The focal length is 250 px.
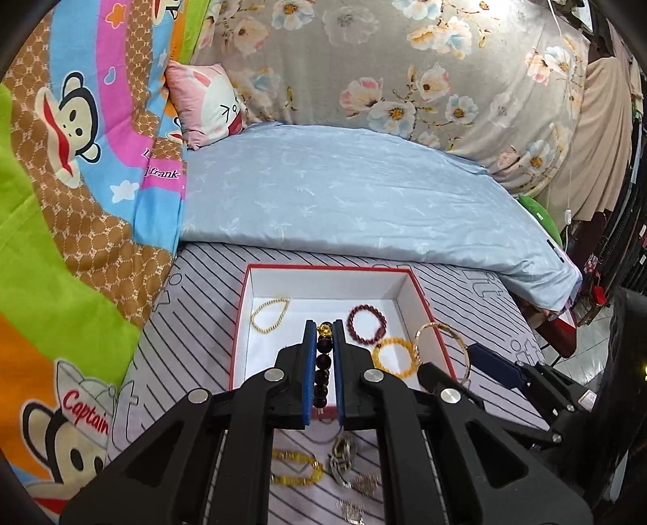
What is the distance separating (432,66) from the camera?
73.3 cm

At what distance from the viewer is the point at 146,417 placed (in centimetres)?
18.5

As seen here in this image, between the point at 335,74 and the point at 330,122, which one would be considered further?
the point at 330,122

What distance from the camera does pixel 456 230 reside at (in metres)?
0.528

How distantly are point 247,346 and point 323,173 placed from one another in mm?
496

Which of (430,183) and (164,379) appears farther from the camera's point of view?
(430,183)

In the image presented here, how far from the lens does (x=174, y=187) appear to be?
0.429 metres

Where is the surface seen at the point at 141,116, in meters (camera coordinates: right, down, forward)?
(-0.470, -0.375, 0.428)

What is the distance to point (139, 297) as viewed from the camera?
32.5 centimetres

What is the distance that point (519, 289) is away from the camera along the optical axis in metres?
0.493

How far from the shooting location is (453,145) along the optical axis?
102.0 centimetres

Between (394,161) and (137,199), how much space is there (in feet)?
2.685

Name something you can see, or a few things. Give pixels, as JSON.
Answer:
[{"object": "dark bead bracelet", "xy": [324, 364]}]

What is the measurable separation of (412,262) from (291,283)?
249 mm

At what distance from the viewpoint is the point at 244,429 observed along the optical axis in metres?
0.051

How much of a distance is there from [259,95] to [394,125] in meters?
0.627

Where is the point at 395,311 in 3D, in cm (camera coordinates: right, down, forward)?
(11.0, 7.5, 36.4)

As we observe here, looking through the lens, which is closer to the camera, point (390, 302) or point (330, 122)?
point (390, 302)
